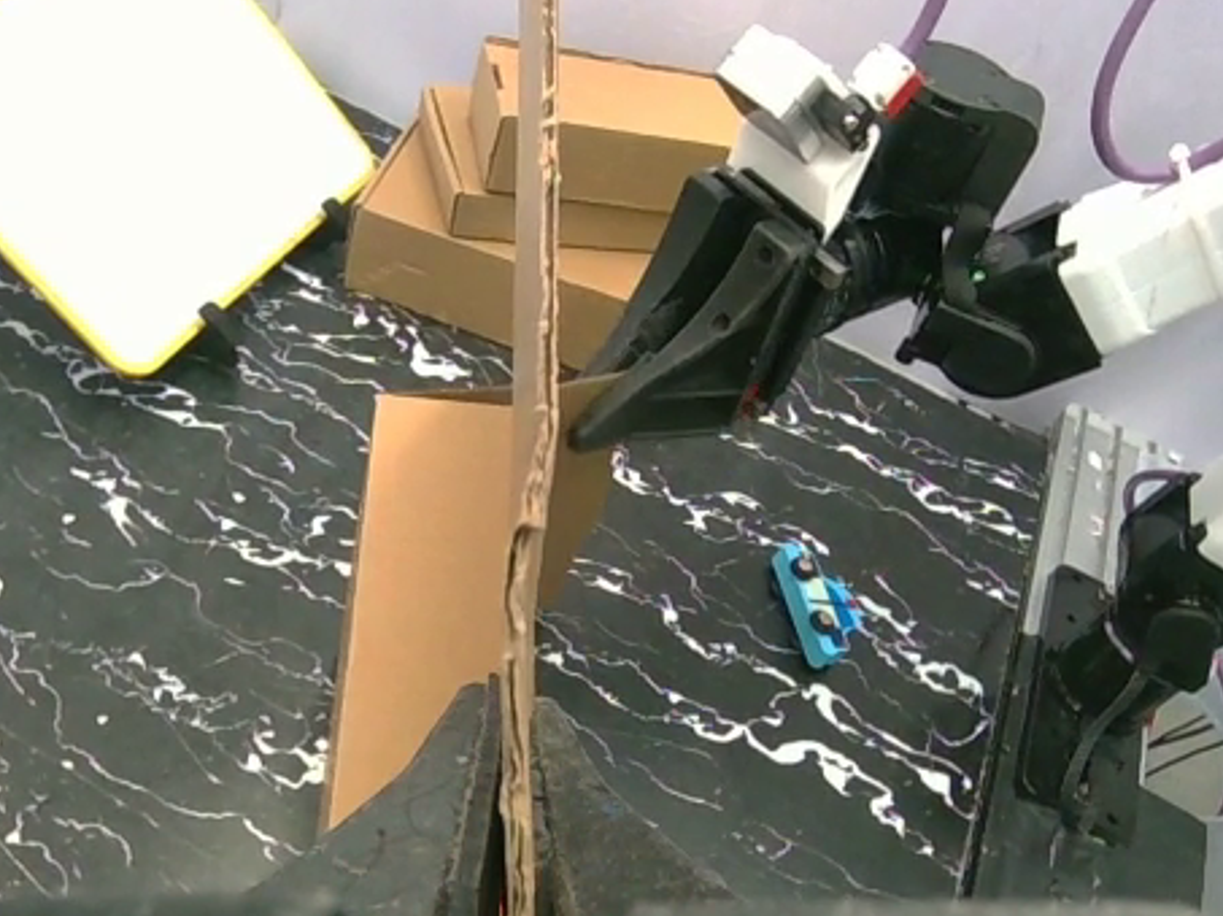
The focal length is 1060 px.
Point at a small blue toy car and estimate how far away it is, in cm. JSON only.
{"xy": [822, 606], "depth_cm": 62.2}
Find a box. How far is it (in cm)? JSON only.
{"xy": [641, 125], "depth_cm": 66.5}
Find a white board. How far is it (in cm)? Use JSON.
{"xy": [106, 106], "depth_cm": 62.9}
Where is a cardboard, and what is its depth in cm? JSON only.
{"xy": [400, 255], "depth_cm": 70.6}
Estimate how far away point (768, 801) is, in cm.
55.7
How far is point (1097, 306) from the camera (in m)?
0.456
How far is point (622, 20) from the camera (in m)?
0.788
